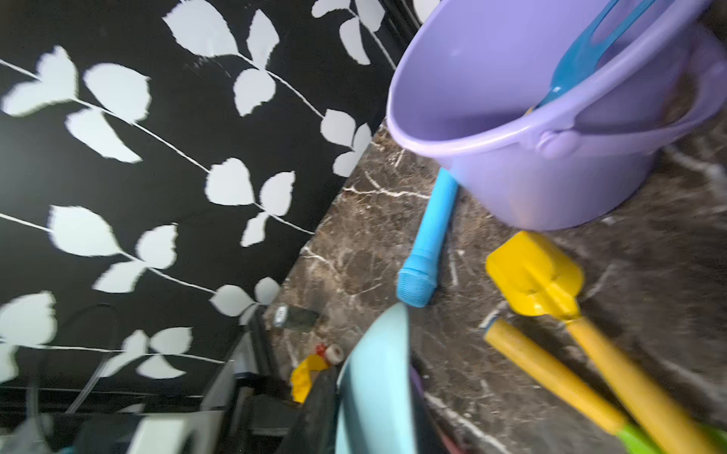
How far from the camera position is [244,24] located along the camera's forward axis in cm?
45.8

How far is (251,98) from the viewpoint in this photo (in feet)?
1.65

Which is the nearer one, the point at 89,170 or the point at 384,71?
the point at 89,170

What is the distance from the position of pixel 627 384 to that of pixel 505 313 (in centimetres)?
10.1

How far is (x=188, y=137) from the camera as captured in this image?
47.5cm

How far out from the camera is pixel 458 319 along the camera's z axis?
30.0cm

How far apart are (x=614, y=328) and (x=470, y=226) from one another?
0.542ft

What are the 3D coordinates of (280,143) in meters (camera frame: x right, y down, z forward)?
(-0.175, -0.182, 0.556)

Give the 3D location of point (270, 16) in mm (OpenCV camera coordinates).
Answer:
(-166, -376, 473)

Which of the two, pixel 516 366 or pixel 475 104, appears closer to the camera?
pixel 516 366

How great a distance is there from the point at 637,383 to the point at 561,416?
64mm

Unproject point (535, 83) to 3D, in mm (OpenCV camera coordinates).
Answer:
(205, -163, 297)

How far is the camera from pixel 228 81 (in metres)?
0.47

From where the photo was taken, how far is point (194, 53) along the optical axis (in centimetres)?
43.9

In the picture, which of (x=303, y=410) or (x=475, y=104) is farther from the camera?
(x=475, y=104)

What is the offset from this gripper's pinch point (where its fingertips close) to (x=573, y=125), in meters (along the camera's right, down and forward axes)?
(0.111, -0.103, 0.037)

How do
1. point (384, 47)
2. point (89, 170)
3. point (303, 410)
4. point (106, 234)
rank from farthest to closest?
point (384, 47) → point (106, 234) → point (89, 170) → point (303, 410)

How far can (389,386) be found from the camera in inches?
3.04

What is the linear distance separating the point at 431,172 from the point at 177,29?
1.553ft

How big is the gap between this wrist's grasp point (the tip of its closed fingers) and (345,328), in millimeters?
338

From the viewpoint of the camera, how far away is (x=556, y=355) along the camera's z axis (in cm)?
23.0

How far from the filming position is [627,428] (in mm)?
179

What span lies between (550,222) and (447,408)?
210 millimetres

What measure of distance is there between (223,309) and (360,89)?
0.59m

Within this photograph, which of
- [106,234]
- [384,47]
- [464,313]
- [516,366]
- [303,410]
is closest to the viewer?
[303,410]

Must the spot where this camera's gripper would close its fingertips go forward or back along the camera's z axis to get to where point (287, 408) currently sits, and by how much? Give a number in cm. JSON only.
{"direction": "forward", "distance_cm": 8.4}

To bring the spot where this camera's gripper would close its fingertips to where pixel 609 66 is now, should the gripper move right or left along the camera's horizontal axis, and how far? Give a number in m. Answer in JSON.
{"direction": "right", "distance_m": 0.119}
